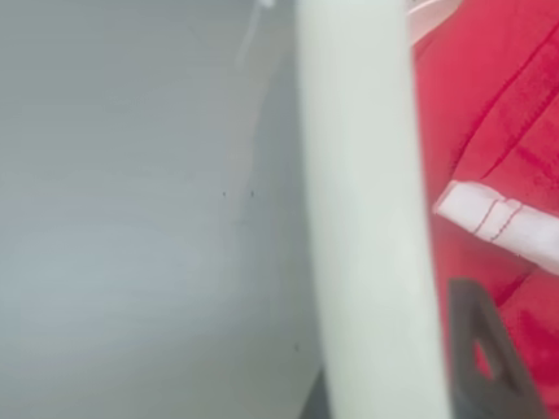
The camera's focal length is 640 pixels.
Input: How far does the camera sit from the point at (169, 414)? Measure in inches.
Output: 8.5 in
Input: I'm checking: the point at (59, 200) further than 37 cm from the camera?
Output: No
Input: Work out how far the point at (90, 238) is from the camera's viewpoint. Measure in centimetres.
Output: 22.3 cm
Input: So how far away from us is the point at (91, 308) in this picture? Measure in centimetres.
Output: 22.1 cm
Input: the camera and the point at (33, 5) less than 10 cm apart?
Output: No
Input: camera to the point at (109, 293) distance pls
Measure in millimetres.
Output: 221 mm
